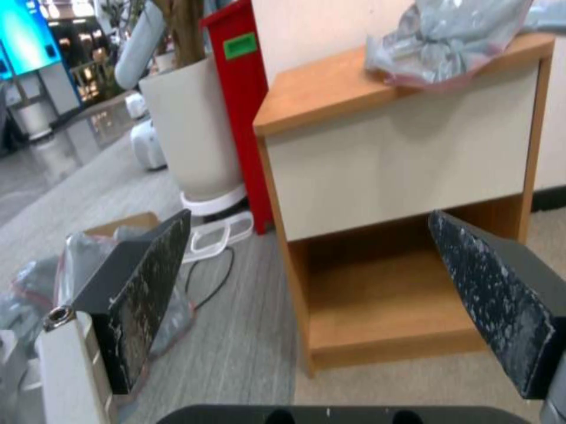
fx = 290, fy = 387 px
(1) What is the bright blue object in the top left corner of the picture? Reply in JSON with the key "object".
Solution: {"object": "screen"}
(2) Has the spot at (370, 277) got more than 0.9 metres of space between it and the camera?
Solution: No
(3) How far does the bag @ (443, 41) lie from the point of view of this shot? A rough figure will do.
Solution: Approximately 0.39 metres
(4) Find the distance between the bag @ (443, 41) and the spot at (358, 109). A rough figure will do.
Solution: Approximately 0.14 metres
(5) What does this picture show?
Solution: It shows an indoor space seen from a gripper's camera, with its two dark fingers in front of a wooden cabinet, a plant pot and some clear plastic.
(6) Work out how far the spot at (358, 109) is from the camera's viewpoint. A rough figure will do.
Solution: Approximately 0.38 metres
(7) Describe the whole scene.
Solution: A small wooden cabinet with a pale front panel and an open lower shelf stands against a wall, with crumpled clear plastic on top. To its left are a tall red object with a green label and a potted plant in a whitish pot, and more clear plastic lies on the floor. Two dark gripper fingers reach into the view from the sides, and a bright blue screen is visible in the background.
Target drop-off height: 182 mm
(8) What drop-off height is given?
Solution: The drop-off height given is 182 mm.
